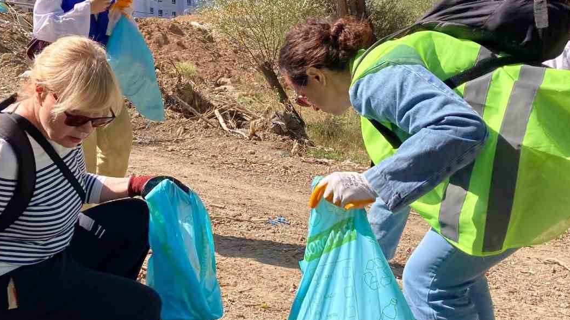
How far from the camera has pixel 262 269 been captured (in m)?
3.85

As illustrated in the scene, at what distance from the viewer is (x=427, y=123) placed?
1666mm

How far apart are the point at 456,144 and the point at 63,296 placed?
4.13 feet

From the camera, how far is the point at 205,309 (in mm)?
2399

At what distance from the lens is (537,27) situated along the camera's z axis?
1.83 m

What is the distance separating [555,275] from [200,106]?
5.84 m

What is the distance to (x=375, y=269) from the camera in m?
1.87

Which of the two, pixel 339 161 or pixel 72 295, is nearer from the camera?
pixel 72 295

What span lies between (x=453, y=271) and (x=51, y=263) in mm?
1237

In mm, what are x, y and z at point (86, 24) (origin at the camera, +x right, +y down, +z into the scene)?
(-1028, -700, 3410)

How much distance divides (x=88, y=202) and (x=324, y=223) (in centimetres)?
99

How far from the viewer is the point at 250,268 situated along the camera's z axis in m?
3.84

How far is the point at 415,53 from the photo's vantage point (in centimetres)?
183

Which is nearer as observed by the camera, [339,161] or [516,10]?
[516,10]

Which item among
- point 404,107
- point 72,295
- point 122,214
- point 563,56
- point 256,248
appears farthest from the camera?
point 563,56

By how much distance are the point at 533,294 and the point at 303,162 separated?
382cm

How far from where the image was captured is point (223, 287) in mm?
3473

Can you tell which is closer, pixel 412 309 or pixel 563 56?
pixel 412 309

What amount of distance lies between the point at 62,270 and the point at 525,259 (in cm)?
354

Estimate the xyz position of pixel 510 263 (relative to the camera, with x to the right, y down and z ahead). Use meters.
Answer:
(1.51, 0.70, 4.55)

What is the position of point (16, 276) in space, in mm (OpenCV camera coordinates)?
(-818, 355, 1976)

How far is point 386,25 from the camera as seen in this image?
56.2ft

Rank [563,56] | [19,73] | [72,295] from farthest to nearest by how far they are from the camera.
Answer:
[19,73] → [563,56] → [72,295]
